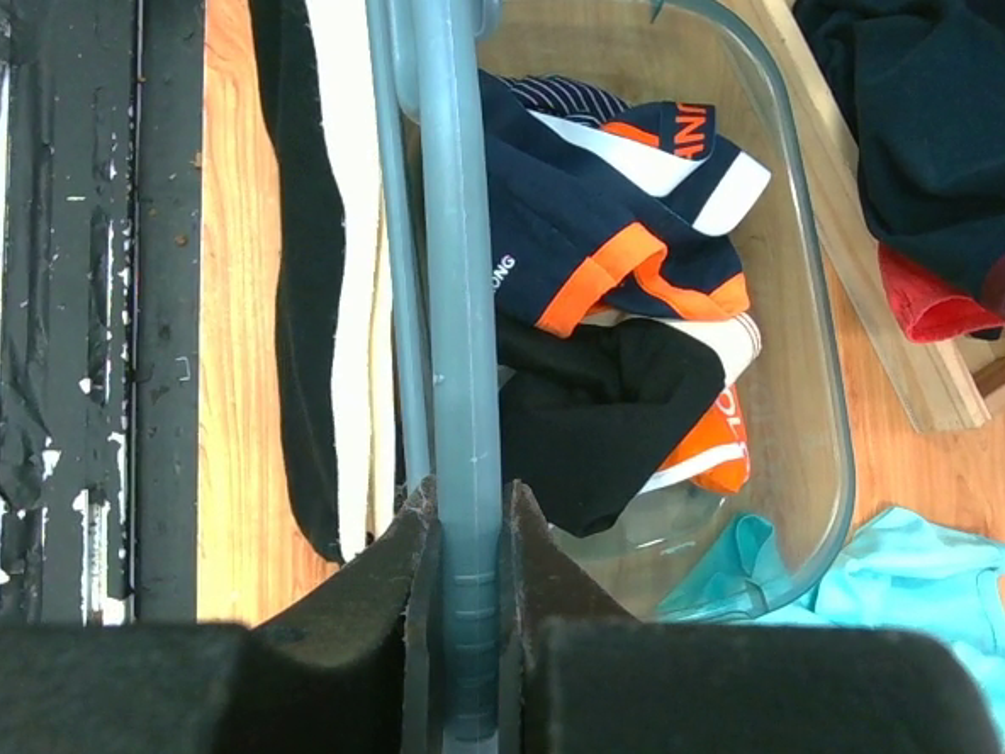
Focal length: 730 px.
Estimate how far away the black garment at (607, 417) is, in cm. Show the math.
Actual span ≈ 10.9 cm
Opposite edges: (604, 528), (611, 328)
Span in the image = sqrt((611 - 604)^2 + (528 - 328)^2) = 200 px
Depth = focal length * actual span / span in the image = 730 * 10.9 / 200 = 39.8 cm
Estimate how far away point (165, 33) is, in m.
0.430
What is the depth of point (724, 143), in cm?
41.0
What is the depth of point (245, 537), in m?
0.410
